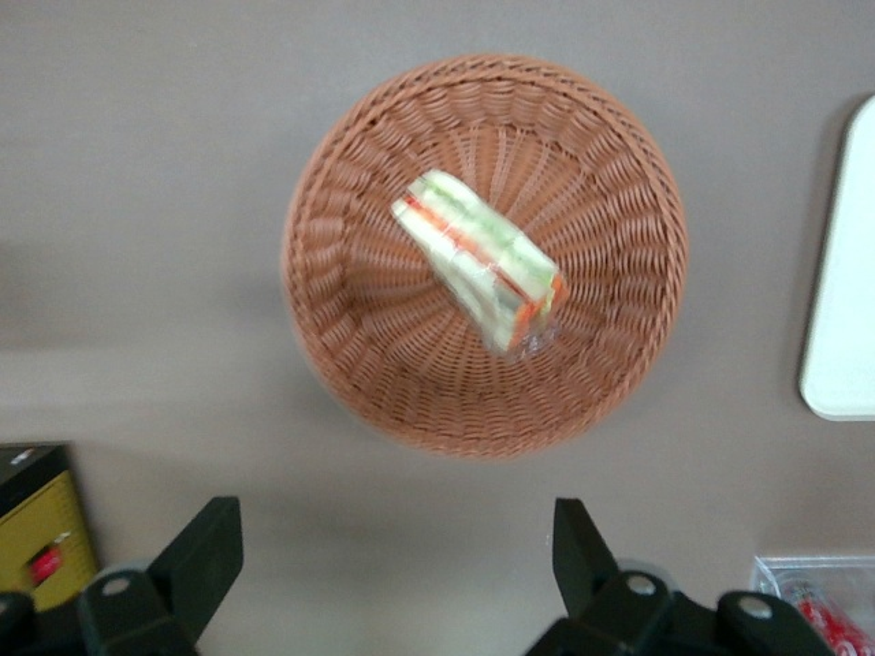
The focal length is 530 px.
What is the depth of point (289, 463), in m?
0.490
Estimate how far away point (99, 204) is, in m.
0.426
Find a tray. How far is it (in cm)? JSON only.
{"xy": [838, 315], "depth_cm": 44.0}
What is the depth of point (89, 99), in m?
0.404
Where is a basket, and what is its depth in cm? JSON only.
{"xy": [343, 340], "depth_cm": 42.1}
